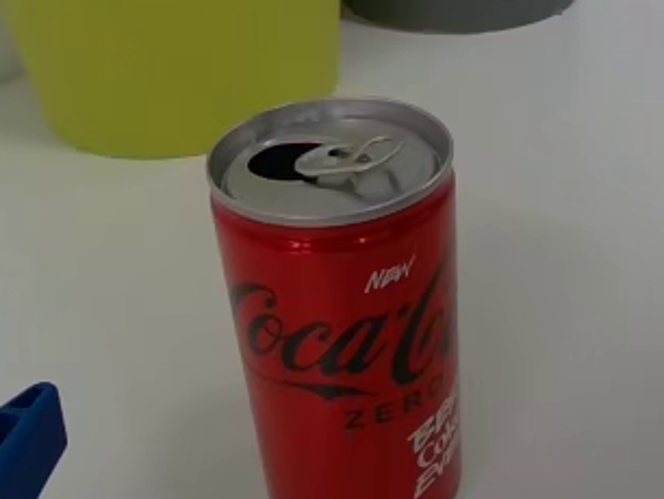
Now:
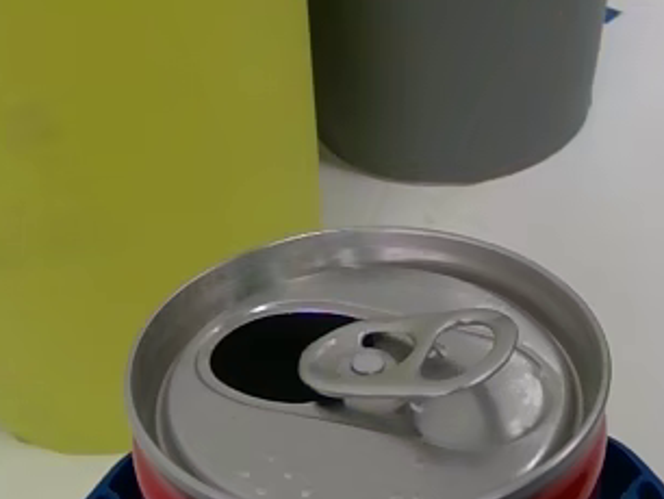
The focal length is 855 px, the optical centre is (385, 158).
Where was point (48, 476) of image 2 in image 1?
[98, 169]
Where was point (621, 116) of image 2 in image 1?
[602, 5]
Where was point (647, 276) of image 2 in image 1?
[602, 88]
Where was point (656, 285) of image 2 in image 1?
[608, 92]
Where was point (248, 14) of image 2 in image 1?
out of view
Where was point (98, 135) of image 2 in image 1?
out of view
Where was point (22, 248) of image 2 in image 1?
out of view
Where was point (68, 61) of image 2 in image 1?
out of view
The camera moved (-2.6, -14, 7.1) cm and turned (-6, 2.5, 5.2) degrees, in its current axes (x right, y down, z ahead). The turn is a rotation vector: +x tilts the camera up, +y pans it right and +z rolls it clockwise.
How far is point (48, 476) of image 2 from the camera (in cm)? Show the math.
Same point in image 1: (98, 169)
Lens distortion: small
Without the rotation = (98, 169) rotated by (6, -2.5, -5.2) degrees = (53, 107)
Disparity in y = 107 − 476 = -369 px
Pixels from centre = 107 − 158 = -51 px
Depth = (focal length × move down − pixels from centre × move ahead) / disparity = (855 × (-14) − (-51) × 7.1) / (-369) = (-11970 − (-362.1)) / (-369) = -11607.9 / (-369) = 31.5 cm
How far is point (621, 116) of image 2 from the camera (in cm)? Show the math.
Same point in image 1: (602, 5)
Lens distortion: small
Without the rotation = (602, 5) rotated by (6, -2.5, -5.2) degrees = (549, -105)
Disparity in y = -105 − 116 = -221 px
Pixels from centre = -105 − 158 = -263 px
Depth = (focal length × move down − pixels from centre × move ahead) / disparity = (855 × (-14) − (-263) × 7.1) / (-221) = (-11970 − (-1867.3)) / (-221) = -10102.7 / (-221) = 45.7 cm
